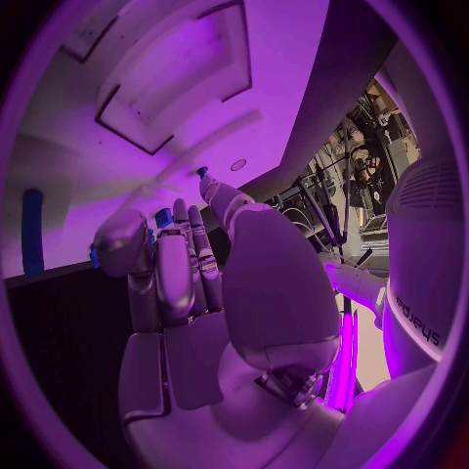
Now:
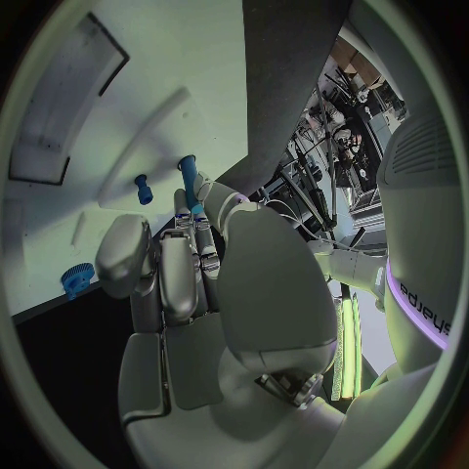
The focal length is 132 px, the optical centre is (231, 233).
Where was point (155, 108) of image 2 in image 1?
[234, 119]
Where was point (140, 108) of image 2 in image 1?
[224, 115]
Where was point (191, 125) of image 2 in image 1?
[252, 137]
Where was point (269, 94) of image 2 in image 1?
[309, 121]
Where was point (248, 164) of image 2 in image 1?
[275, 173]
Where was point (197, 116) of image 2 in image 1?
[258, 132]
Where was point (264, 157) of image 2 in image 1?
[290, 169]
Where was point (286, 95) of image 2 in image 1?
[321, 123]
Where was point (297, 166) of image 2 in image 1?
[314, 179]
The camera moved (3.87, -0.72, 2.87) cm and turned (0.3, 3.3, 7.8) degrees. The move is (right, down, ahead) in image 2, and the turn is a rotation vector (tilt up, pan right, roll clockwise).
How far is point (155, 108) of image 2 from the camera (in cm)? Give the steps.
Same point in image 1: (234, 119)
Lens distortion: too large to triangulate
Depth by eye ≈ 6.6 cm
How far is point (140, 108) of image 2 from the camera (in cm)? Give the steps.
Same point in image 1: (224, 115)
Lens distortion: too large to triangulate
Depth by eye ≈ 5.8 cm
